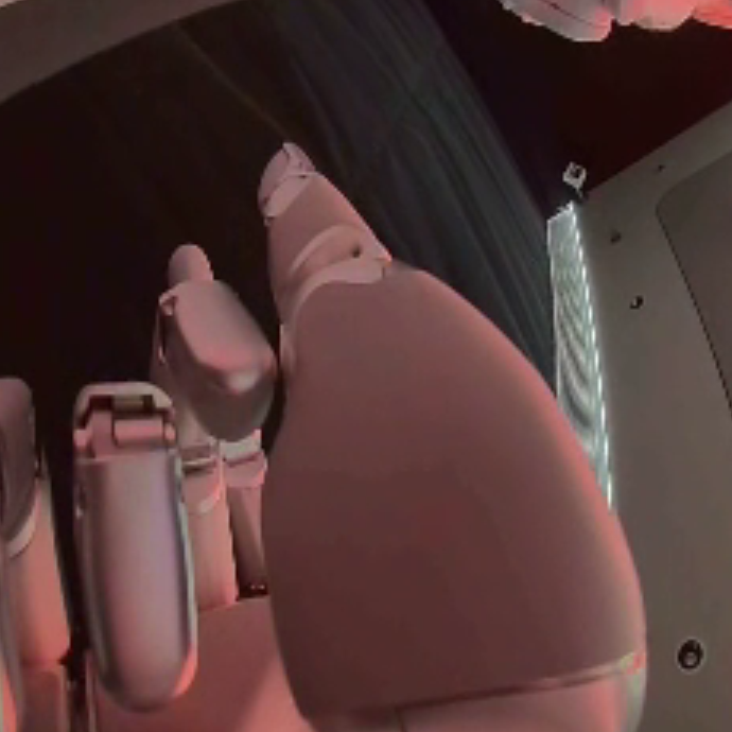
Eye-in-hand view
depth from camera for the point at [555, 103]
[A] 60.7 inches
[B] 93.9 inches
[B] 93.9 inches
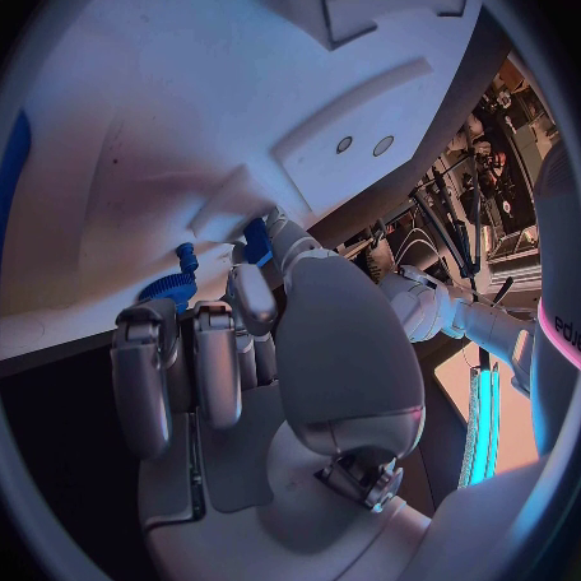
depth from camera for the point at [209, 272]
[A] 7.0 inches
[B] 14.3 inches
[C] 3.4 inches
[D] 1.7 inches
[A] 7.0 inches
